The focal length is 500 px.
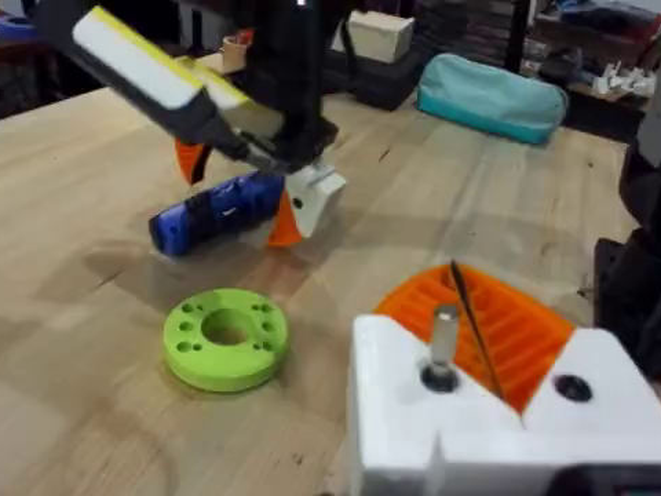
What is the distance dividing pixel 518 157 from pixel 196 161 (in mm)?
492

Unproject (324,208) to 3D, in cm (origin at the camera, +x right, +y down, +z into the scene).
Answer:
(-0.5, -3.3, 42.4)

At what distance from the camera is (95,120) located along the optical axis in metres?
0.65

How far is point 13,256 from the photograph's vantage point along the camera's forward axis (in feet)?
1.36

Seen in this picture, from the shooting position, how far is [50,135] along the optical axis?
59.4 centimetres

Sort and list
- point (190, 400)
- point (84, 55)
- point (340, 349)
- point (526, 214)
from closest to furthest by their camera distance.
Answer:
point (84, 55)
point (190, 400)
point (340, 349)
point (526, 214)

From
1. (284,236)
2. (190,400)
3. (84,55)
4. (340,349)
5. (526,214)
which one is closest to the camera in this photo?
(84,55)

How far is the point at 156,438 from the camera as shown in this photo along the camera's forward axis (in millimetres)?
300

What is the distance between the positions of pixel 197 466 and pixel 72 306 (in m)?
0.17

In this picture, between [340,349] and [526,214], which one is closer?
[340,349]

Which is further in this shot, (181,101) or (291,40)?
(291,40)

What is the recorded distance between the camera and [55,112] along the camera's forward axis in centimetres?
64.9

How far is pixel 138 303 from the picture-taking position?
390 millimetres

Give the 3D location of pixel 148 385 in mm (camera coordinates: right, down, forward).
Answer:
(-120, 90, 329)

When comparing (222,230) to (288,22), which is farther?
(222,230)

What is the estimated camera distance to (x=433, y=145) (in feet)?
2.42

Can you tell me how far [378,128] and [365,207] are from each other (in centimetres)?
24.4

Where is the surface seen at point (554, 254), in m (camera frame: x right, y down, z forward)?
(0.240, 0.007, 0.537)

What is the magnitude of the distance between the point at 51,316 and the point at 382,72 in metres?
0.64

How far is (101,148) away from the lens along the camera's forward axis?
58.9cm

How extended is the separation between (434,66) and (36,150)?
0.60 m

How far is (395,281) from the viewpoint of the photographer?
0.46 meters

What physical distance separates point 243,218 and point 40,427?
243 mm
